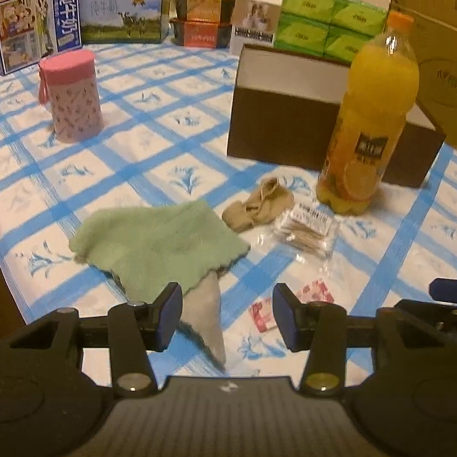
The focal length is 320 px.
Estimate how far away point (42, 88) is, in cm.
43.3
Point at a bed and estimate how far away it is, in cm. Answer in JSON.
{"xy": [134, 171], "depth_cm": 43.9}
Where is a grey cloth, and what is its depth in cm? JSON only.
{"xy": [210, 322], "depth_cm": 26.7}
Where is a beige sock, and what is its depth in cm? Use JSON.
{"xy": [257, 204], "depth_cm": 39.5}
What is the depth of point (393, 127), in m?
0.33
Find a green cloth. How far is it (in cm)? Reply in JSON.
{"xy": [156, 245], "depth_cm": 32.1}
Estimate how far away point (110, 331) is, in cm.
8.2
